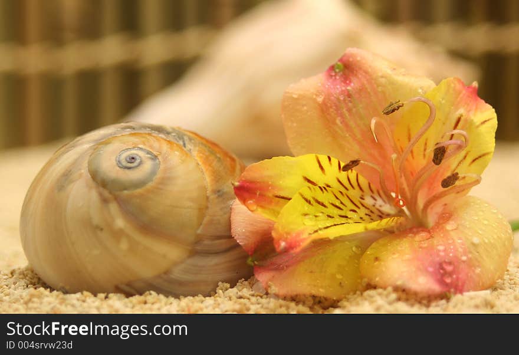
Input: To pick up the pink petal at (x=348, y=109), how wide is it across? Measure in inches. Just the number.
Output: 1.2
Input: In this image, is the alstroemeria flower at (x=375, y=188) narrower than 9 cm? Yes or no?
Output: Yes.
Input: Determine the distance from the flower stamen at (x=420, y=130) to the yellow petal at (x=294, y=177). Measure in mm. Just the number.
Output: 29
